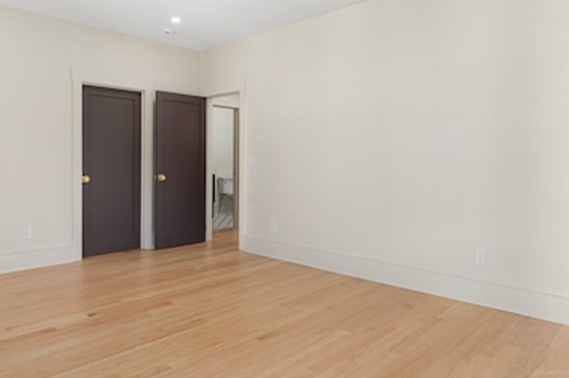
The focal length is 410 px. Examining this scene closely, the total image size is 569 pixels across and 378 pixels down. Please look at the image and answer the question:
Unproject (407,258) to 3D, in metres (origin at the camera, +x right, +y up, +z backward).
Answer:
(1.17, -0.65, -3.84)

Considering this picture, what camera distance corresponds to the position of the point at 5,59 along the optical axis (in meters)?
4.43

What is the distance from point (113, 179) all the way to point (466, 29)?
4.54 m

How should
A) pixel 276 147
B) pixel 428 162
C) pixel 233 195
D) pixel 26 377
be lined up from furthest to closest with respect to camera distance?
pixel 233 195, pixel 276 147, pixel 428 162, pixel 26 377

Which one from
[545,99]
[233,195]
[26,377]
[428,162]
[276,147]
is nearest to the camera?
[26,377]

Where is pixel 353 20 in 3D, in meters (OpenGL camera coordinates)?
(0.73, 1.79, -4.15)

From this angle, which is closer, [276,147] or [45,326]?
[45,326]

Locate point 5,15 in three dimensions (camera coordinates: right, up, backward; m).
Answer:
(-3.03, 1.90, -4.40)

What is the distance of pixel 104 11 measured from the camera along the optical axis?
447 centimetres

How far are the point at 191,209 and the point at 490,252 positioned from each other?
4.07 metres

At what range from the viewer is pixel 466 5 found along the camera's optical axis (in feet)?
10.9

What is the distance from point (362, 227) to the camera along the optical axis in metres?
4.22

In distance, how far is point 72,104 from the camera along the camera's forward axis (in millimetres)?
4933

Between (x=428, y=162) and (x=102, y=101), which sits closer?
(x=428, y=162)

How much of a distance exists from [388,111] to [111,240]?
391 centimetres

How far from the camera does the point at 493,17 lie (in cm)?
318

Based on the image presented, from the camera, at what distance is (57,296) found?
3.73 meters

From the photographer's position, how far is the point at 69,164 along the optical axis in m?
4.97

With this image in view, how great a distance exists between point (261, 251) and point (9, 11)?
3.98 m

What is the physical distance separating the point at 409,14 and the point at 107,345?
366cm

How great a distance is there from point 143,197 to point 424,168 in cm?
386

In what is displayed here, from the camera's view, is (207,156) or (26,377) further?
(207,156)

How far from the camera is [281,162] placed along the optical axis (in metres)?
5.09
